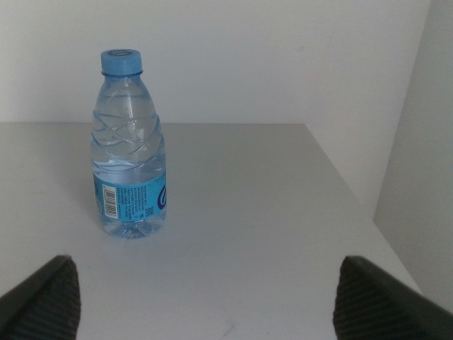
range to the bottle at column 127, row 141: 35.3 cm.
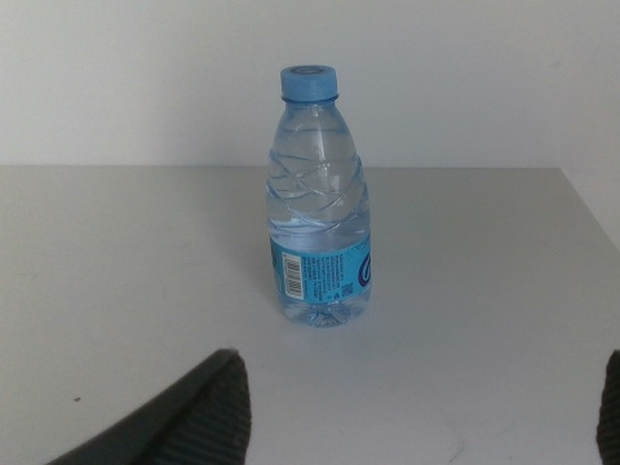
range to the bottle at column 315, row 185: 35.0 cm.
